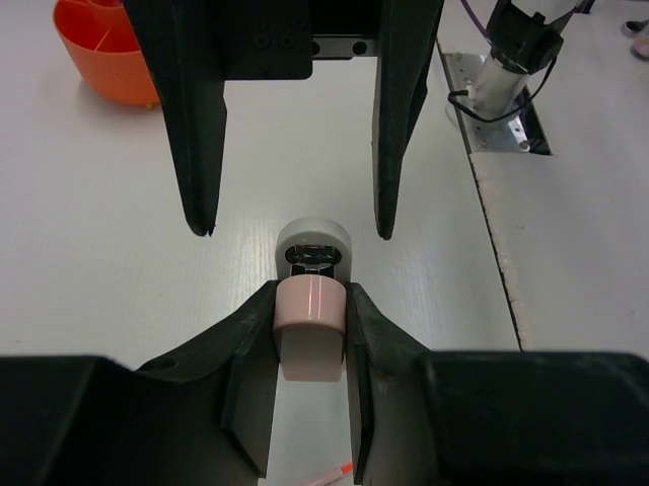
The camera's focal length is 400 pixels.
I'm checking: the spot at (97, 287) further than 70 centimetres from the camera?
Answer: no
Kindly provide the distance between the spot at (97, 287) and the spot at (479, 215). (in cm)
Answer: Close to 44.8 centimetres.
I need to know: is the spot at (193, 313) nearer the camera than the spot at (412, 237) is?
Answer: yes
